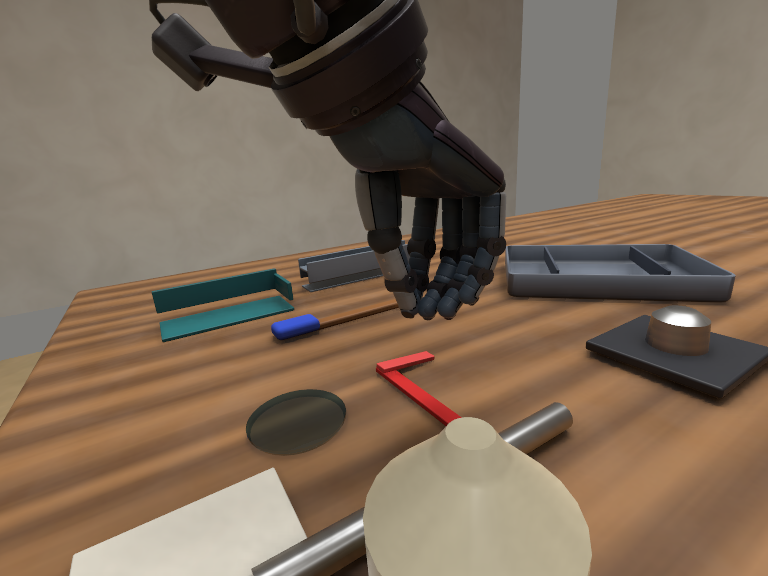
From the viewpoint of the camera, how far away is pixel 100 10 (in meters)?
2.842

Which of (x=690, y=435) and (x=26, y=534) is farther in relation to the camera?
(x=690, y=435)

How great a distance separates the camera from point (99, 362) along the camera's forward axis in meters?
0.359

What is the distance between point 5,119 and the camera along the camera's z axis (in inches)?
106.84

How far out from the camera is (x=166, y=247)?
11.180 feet

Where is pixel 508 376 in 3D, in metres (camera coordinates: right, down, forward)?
(0.094, 0.067, 0.291)

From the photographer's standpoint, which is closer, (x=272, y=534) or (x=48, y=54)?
(x=272, y=534)

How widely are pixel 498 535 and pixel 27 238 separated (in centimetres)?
395.0

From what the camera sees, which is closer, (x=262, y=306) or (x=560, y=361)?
(x=560, y=361)

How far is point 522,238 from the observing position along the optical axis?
30.74 inches

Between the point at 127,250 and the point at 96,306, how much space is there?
3.281 metres

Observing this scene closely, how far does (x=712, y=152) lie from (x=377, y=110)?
4.474 m

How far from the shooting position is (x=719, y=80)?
3.242 metres

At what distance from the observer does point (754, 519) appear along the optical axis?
0.168 meters

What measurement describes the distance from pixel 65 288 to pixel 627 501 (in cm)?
396.2

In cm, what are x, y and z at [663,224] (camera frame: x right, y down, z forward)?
(59.9, -13.6, 82.7)

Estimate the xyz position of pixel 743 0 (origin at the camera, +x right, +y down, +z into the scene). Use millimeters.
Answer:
(2818, -2254, 3024)

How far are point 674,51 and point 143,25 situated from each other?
449.4cm

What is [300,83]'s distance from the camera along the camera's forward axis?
0.136m

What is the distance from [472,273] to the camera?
0.210 metres

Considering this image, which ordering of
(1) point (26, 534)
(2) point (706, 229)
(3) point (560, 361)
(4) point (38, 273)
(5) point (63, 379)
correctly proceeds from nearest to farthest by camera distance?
(1) point (26, 534), (3) point (560, 361), (5) point (63, 379), (2) point (706, 229), (4) point (38, 273)

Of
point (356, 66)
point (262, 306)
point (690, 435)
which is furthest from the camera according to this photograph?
point (262, 306)

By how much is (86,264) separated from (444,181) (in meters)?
3.829
